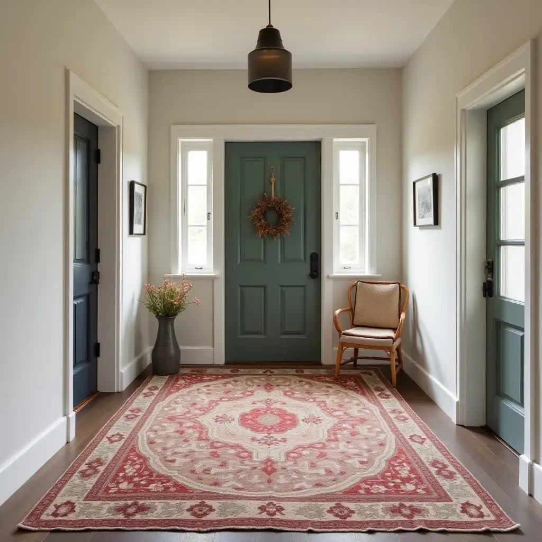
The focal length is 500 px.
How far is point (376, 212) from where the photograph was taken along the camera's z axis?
16.3 feet

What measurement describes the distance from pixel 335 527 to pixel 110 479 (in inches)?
46.0

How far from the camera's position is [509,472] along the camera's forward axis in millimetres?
2641

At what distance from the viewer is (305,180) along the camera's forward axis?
5066 mm

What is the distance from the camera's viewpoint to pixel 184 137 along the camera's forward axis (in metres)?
4.95

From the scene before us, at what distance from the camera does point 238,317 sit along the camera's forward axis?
5.12 m

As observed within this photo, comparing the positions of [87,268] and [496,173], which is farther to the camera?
[87,268]

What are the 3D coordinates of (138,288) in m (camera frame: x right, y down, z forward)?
(-1.24, 0.17, 4.66)

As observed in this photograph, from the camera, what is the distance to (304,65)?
4.85 m

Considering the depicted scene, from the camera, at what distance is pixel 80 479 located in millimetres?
2527

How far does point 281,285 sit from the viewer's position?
510cm

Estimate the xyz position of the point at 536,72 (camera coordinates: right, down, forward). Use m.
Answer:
(1.29, -0.97, 2.42)

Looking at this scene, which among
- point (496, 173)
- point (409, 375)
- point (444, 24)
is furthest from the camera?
point (409, 375)

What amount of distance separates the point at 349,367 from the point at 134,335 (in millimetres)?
2081

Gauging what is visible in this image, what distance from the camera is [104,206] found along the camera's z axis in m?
3.99

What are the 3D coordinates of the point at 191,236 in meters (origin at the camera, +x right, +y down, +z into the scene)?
(-0.81, -0.35, 5.07)

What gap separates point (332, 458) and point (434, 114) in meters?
2.75

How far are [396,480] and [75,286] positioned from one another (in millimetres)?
2515

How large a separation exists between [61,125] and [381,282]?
121 inches

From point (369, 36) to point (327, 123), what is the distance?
958mm

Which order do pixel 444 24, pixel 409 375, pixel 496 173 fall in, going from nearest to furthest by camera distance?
pixel 496 173, pixel 444 24, pixel 409 375

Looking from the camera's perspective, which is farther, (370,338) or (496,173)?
(370,338)

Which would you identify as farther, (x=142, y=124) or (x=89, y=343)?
(x=142, y=124)
